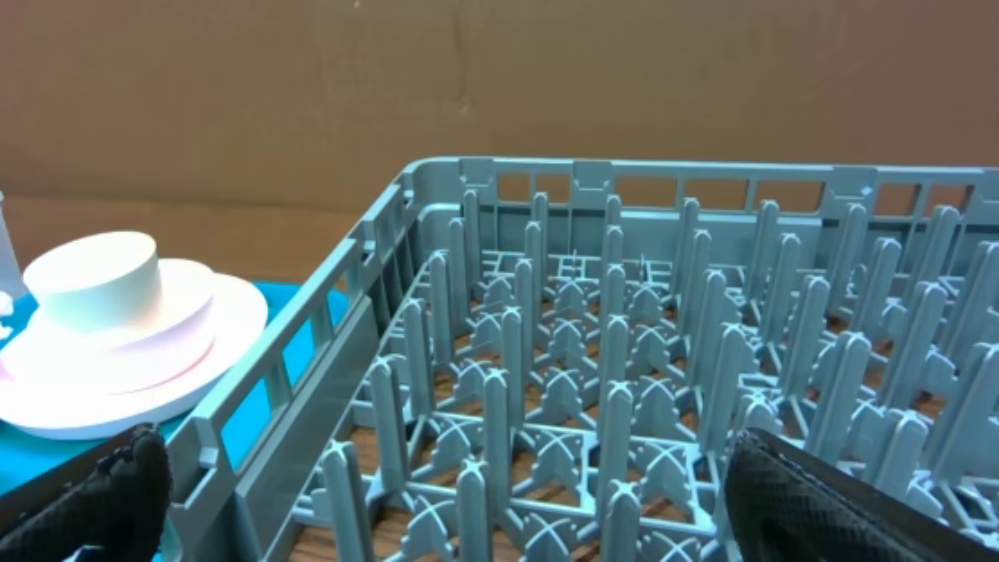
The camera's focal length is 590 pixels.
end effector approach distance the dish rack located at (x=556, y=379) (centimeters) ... 18.5
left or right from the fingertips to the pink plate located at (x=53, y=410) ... left
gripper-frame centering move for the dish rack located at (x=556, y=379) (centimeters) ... 5.8 right / 12.7 down
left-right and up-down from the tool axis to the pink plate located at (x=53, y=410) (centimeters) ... 24.3 left / 16.9 down
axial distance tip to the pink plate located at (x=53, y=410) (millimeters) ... 207
